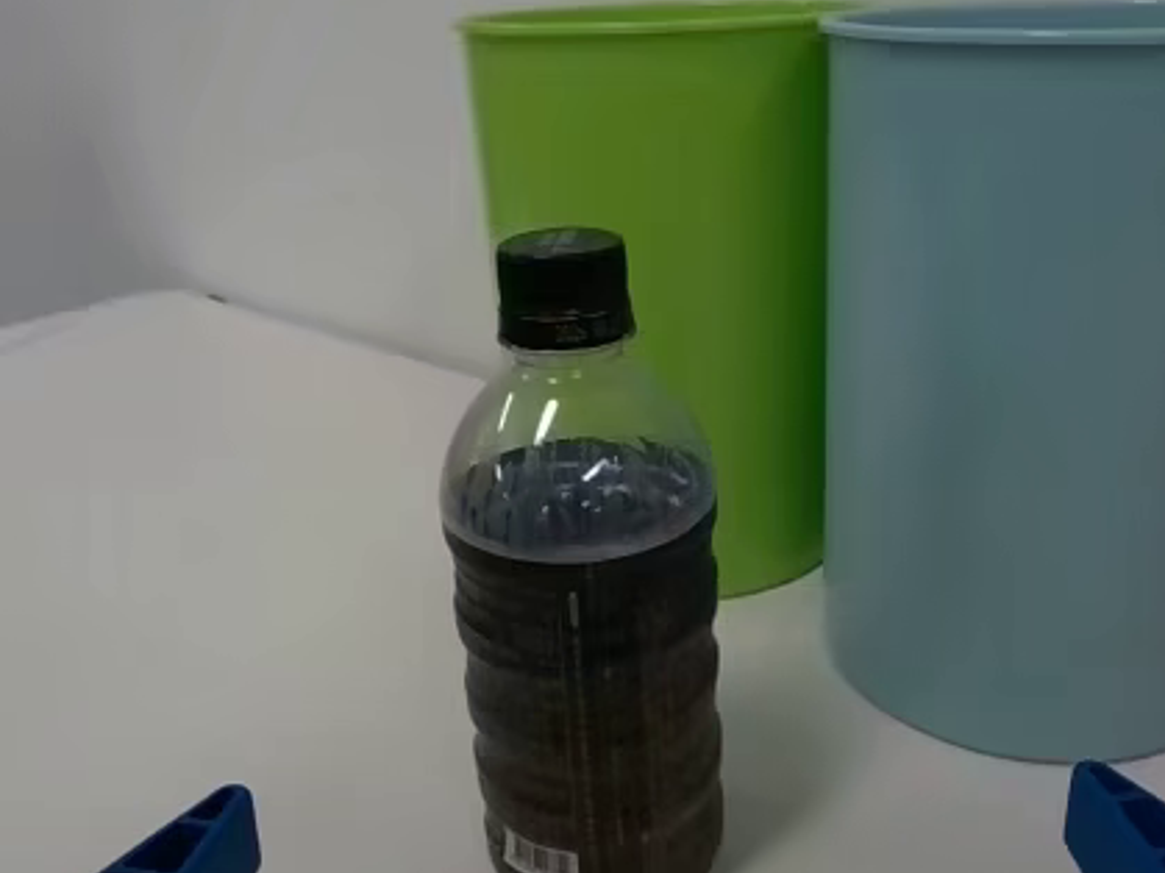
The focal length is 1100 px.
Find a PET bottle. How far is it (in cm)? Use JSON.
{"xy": [579, 601], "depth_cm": 24.9}
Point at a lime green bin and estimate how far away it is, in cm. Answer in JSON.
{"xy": [652, 271], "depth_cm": 37.9}
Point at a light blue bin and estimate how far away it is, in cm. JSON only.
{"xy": [1074, 376], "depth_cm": 29.2}
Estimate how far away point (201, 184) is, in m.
0.83
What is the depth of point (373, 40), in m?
0.65
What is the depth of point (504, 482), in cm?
24.9
